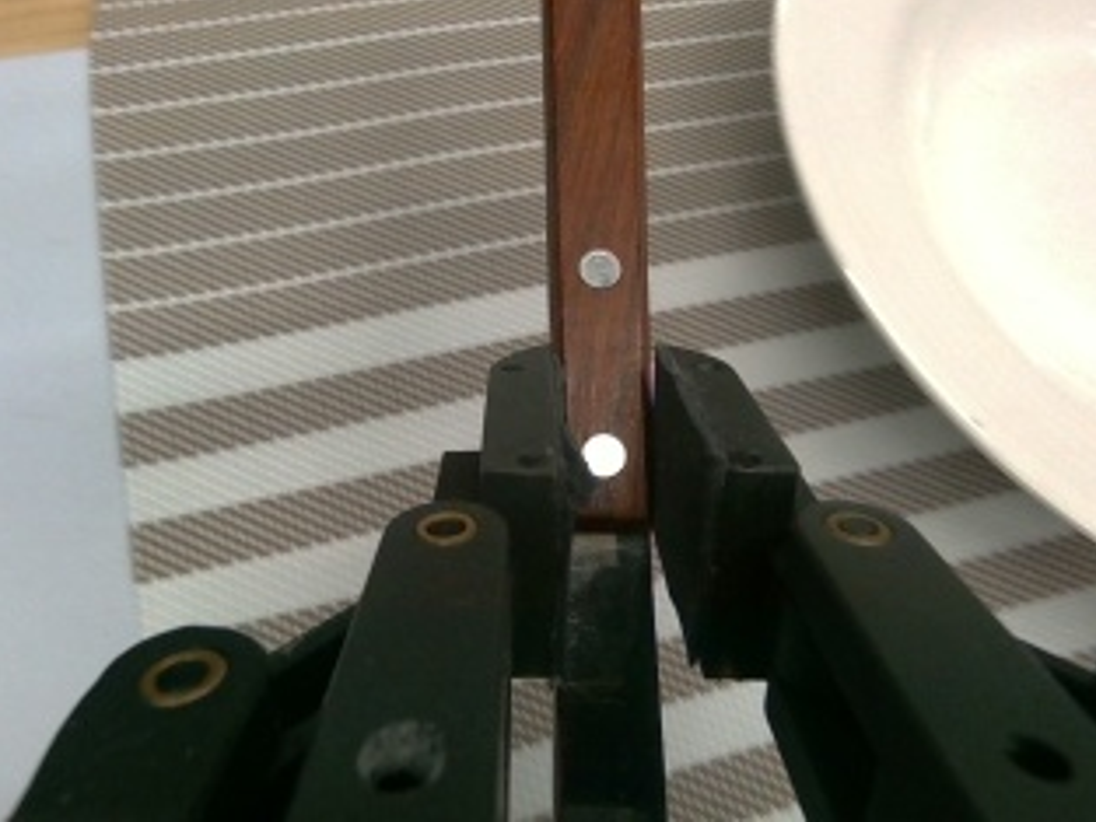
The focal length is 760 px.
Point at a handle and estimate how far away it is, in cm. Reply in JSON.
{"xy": [593, 211], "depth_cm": 9.8}
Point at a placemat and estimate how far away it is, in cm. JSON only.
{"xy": [316, 334], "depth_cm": 16.1}
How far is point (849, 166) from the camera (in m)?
0.149
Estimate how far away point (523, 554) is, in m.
0.077
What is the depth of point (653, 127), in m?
0.188
